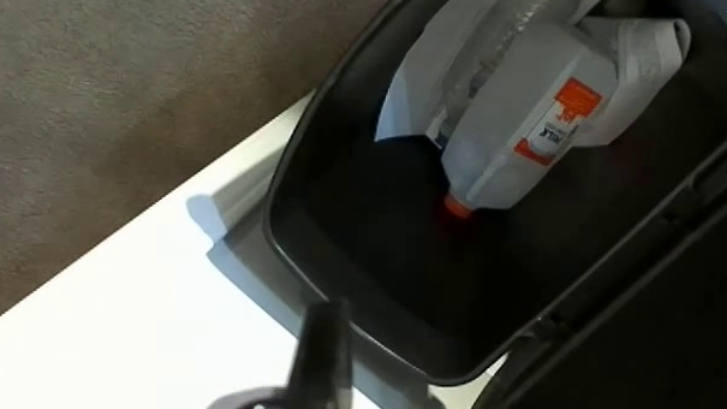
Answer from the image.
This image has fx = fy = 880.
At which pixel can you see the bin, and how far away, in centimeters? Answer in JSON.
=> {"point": [341, 284], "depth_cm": 79.1}
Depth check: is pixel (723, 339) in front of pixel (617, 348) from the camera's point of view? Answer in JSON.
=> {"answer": true}
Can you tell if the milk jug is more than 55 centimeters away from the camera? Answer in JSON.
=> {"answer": true}
